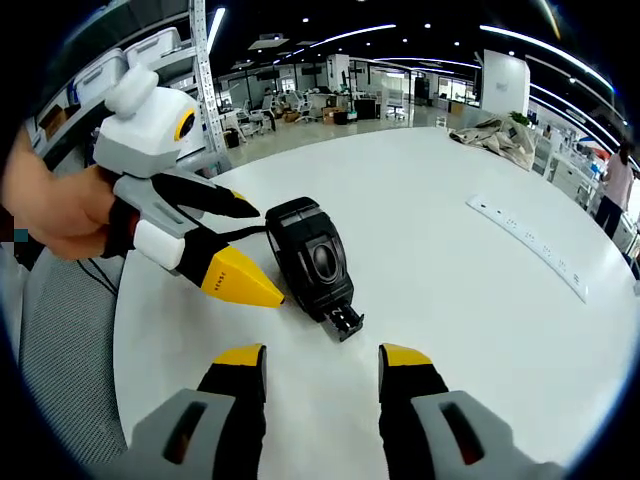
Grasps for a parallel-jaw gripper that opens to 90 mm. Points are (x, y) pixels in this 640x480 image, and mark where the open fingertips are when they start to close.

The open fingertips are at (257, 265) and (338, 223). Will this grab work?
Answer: Yes

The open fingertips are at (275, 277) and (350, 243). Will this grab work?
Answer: Yes

